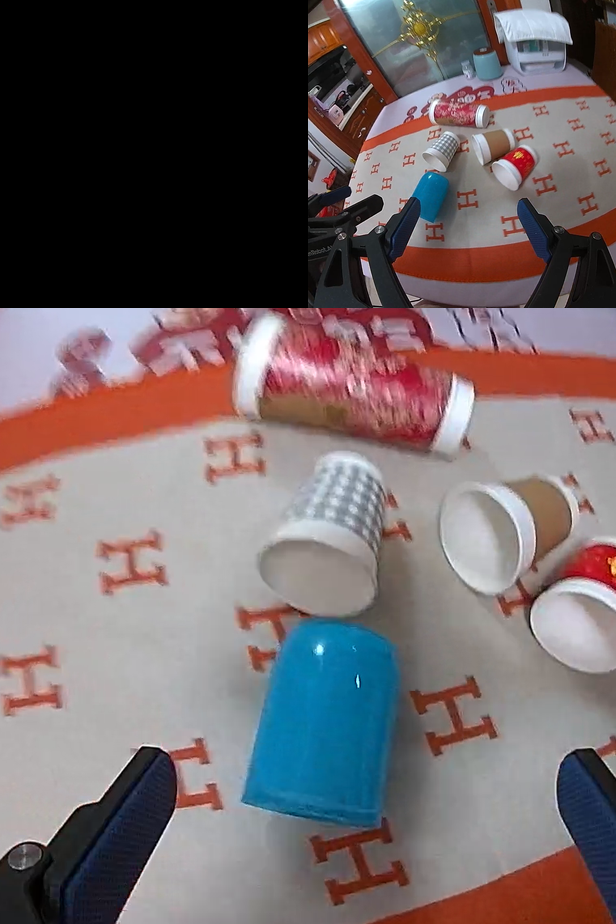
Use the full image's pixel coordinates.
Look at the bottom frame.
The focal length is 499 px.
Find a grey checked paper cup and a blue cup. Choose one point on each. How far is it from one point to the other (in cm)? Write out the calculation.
Grey checked paper cup: pixel (329, 533), depth ≈ 27.1 cm
Blue cup: pixel (321, 728), depth ≈ 24.1 cm
Difference across the image ≈ 10.0 cm
Depth difference = 27.1 − 24.1 = 3.0 cm
Total distance = √(difference across the image² + depth difference²) = √(10.0² + 3.0²) = 10.4 cm
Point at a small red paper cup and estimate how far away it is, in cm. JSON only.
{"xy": [592, 606], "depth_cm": 29.6}
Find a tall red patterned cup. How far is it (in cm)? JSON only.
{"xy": [354, 385], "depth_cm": 33.3}
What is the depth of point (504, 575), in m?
0.326
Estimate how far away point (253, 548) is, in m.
0.340
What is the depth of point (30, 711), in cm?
27.3
